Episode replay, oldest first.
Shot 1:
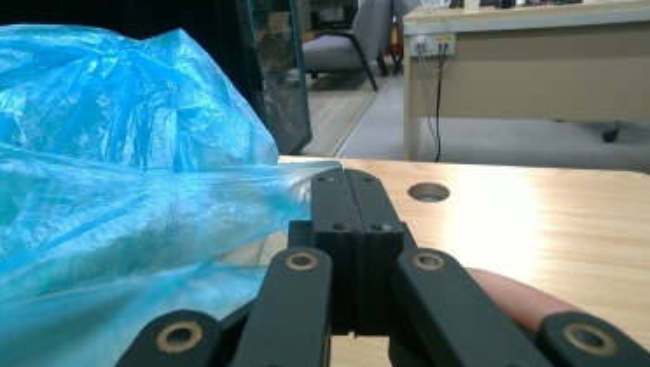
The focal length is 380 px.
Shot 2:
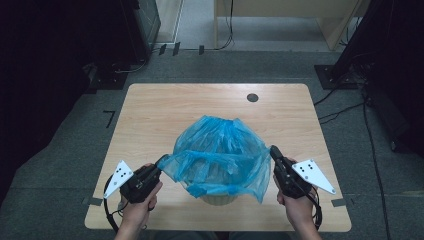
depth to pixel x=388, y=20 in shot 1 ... 3.5 m.
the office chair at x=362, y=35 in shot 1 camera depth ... 3.2 m.
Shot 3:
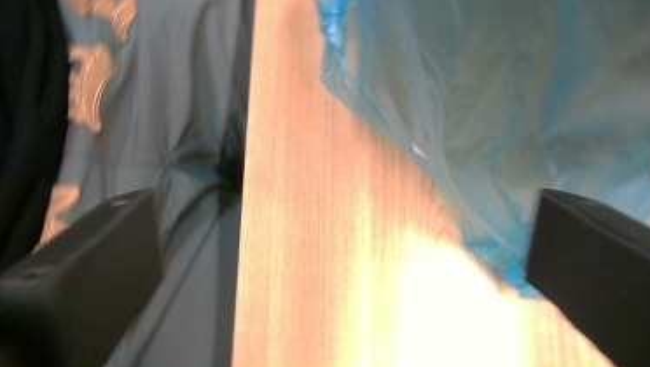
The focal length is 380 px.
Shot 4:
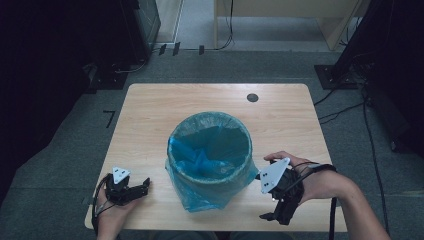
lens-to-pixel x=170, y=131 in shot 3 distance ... 0.3 m.
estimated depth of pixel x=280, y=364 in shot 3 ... 0.2 m.
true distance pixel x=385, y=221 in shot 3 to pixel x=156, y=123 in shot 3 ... 0.2 m.
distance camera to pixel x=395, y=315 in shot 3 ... 0.2 m.
